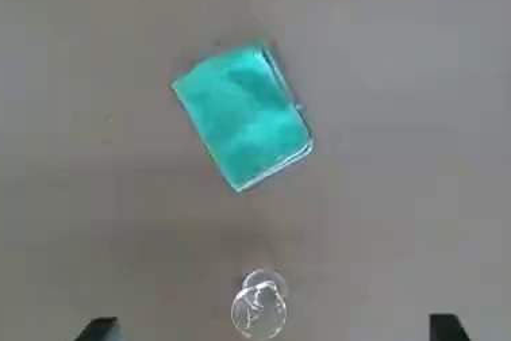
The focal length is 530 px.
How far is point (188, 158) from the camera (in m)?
0.618
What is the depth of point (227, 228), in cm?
62.5
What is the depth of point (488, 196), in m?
0.623
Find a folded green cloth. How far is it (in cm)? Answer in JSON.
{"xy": [244, 117], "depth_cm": 59.9}
